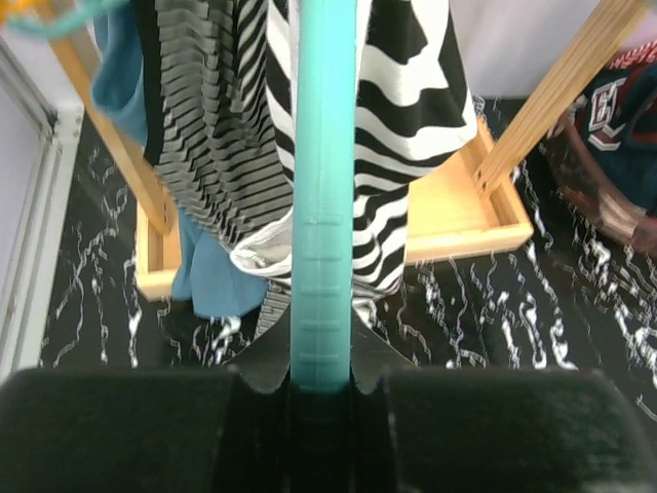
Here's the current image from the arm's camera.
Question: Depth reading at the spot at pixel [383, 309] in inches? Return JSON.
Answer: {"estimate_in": 22.7}

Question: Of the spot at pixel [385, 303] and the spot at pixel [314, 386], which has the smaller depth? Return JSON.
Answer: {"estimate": "spot at pixel [314, 386]"}

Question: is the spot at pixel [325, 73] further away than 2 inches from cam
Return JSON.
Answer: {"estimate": true}

